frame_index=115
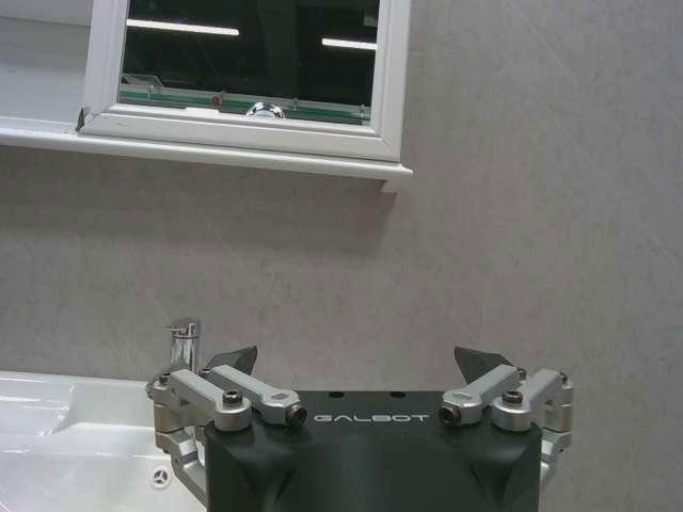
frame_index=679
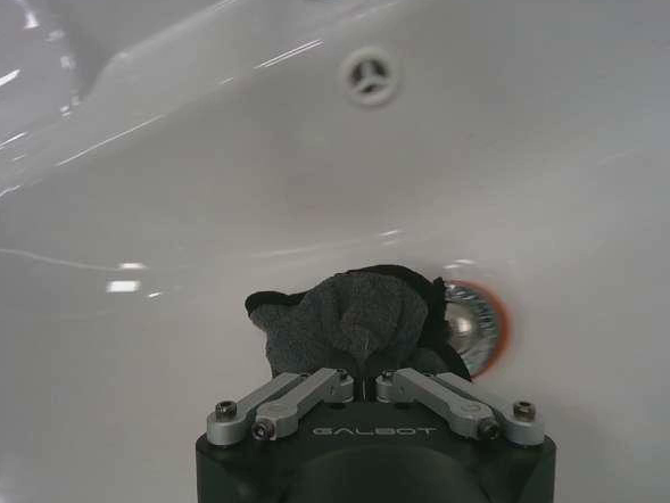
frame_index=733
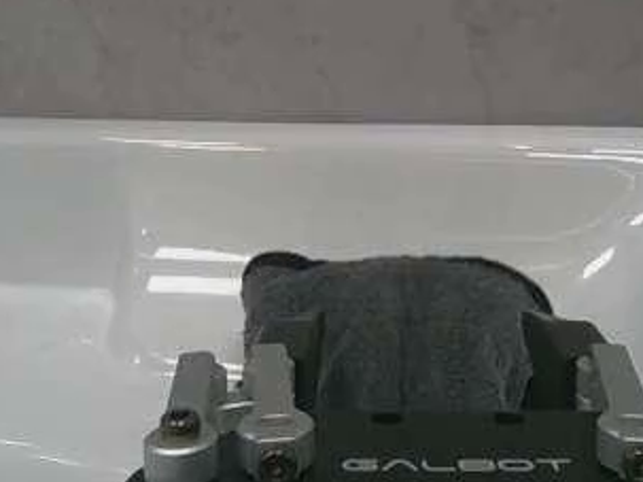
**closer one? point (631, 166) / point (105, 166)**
point (631, 166)

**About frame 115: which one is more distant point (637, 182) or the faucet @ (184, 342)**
point (637, 182)

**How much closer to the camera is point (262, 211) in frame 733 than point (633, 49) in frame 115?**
39.0 cm

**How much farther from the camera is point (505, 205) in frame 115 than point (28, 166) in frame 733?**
36.6 cm

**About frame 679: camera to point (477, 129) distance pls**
22.9 cm

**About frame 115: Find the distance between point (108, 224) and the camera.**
63.6 cm

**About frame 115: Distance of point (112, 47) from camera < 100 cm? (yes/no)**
yes

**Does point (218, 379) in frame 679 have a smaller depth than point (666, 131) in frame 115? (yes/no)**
yes

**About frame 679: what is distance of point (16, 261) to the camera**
27.7 cm

